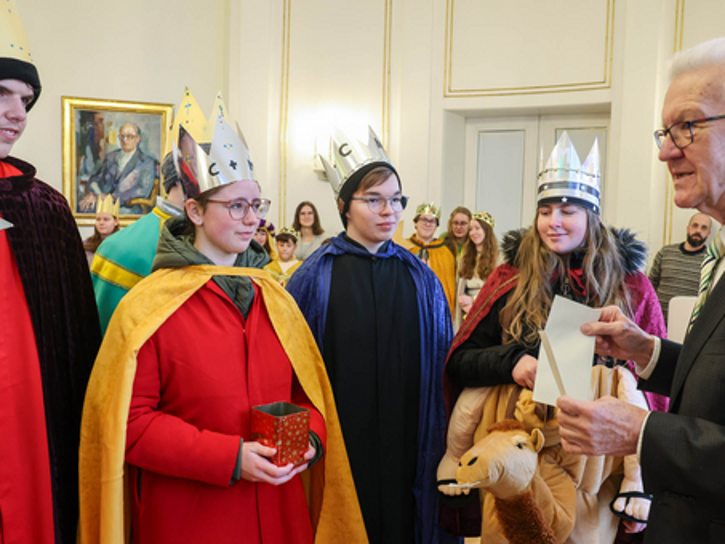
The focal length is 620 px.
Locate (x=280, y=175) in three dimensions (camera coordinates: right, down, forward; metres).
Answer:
(-1.01, -1.21, 7.84)

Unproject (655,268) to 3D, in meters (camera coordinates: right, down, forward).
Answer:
(2.66, -0.04, 5.52)

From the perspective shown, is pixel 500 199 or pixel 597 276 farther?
pixel 500 199

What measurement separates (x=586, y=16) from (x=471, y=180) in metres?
2.25

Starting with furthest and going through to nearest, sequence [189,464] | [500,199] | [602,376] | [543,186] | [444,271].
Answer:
[500,199] → [444,271] → [543,186] → [602,376] → [189,464]

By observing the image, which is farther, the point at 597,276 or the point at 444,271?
the point at 444,271

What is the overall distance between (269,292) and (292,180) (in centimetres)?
615

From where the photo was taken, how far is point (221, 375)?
1658 millimetres

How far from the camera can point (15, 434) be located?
1.57 m

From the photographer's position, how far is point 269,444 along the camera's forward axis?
61.8 inches

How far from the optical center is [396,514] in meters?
2.20

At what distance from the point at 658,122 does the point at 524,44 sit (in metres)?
1.78

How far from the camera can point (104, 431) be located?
1.57 meters

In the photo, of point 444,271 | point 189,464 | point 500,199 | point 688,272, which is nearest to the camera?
point 189,464

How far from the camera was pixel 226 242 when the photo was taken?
1784mm

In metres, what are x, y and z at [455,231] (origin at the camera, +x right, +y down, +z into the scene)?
(0.99, -0.43, 6.56)

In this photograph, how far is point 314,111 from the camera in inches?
307

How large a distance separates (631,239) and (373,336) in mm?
962

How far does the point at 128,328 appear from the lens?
5.32 feet

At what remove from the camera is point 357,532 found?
76.6 inches

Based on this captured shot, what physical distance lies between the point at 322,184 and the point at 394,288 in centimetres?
569

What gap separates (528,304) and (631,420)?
0.88 metres

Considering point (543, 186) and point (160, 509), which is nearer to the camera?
point (160, 509)
